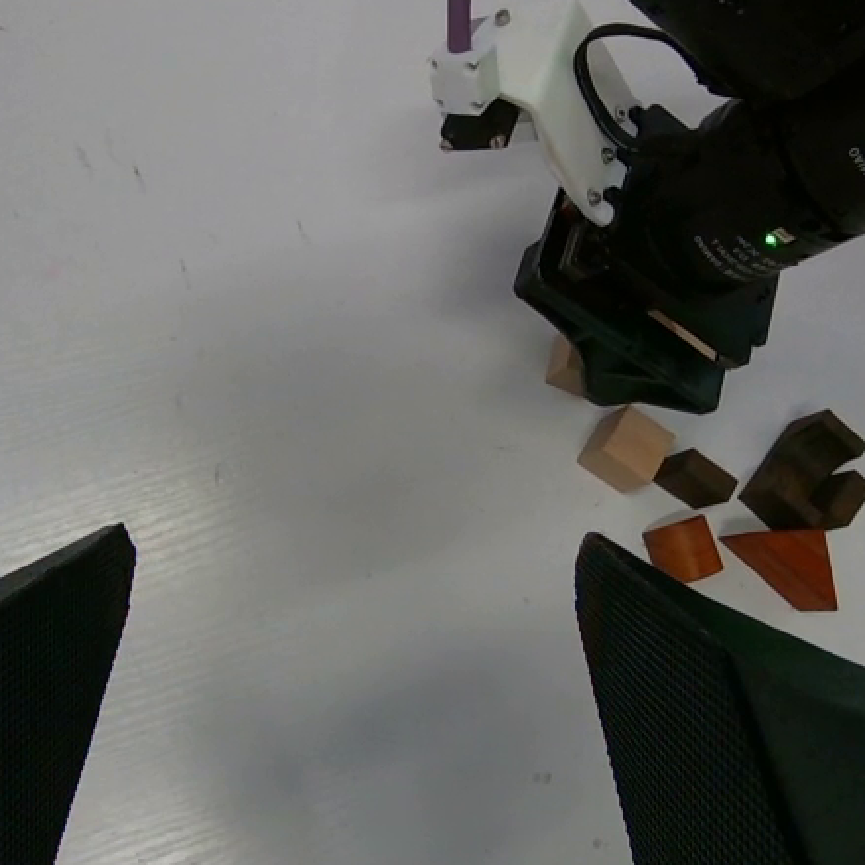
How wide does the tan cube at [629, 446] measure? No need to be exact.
4 centimetres
